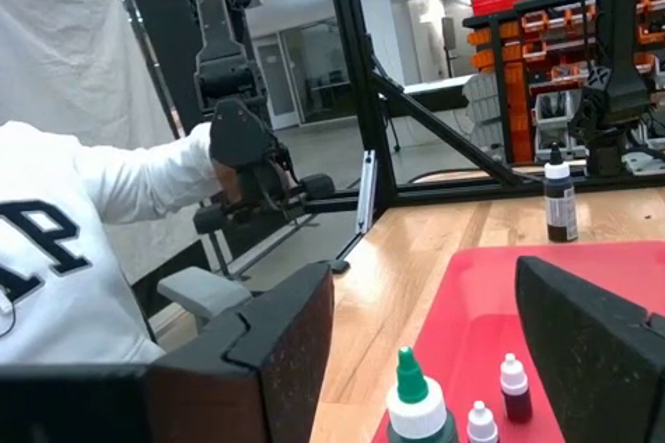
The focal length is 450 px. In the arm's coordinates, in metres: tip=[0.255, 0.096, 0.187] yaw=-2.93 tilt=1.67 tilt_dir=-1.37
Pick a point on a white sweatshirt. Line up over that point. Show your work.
White sweatshirt: pixel (34, 299)
Where the gripper would land: below the image
Offset right in the image ≈ -0.347 m
Offset up in the image ≈ 0.261 m
Image right, in the arm's axes = (cos(yaw), sin(yaw)) = (cos(-2.93), sin(-2.93)) = (-0.978, -0.210)
Image up, in the arm's axes = (-sin(yaw), cos(yaw)) = (0.210, -0.978)
Move = offset right · image right + offset up · image up = -0.347 · (-0.978, -0.210) + 0.261 · (0.210, -0.978) = (0.394, -0.182) m
Target = tip + move = (0.255, 0.096) + (0.394, -0.182) = (0.649, -0.086) m
Length of the move = √(0.394² + (-0.182)²) = 0.434 m
Lined up before the move (within 0.02 m)? 0.434 ≥ 0.02, so no
